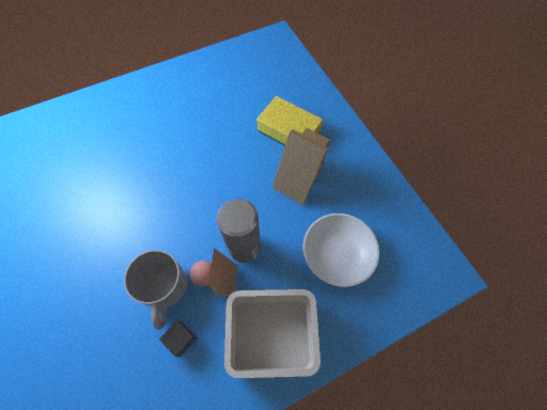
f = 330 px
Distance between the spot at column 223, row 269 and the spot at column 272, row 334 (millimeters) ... 118 mm
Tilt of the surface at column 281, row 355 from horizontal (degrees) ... 0 deg
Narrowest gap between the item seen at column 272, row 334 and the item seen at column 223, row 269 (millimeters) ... 8 mm
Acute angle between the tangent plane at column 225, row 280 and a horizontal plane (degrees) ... 74 deg
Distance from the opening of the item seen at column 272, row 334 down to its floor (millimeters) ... 59 mm
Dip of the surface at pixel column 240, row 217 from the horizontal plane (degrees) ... 0 deg
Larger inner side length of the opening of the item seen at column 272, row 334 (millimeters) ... 104 mm
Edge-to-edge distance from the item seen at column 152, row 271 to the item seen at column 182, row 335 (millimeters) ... 7 mm
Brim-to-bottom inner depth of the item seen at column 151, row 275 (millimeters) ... 60 mm
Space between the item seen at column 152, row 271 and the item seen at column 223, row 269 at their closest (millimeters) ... 46 mm
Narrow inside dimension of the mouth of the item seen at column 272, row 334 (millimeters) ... 89 mm
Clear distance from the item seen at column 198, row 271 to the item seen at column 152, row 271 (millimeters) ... 7 mm
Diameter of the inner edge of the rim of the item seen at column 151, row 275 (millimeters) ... 70 mm
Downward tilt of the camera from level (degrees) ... 65 deg
